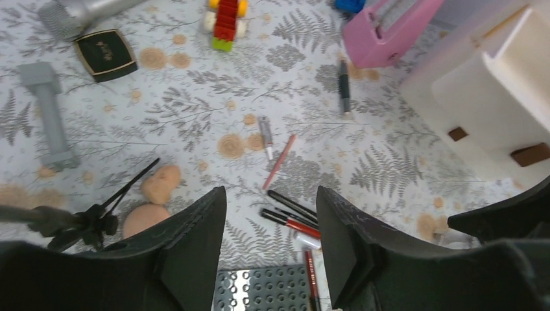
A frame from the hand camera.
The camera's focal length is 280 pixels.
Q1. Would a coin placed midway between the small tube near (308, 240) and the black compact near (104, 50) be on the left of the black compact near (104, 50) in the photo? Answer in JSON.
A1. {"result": "no"}

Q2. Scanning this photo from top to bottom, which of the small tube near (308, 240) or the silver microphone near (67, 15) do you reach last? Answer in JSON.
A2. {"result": "the small tube"}

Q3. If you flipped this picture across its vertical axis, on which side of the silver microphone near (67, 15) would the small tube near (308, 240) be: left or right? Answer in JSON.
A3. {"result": "left"}

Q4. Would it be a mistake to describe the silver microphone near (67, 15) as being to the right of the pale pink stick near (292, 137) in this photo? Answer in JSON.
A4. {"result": "yes"}

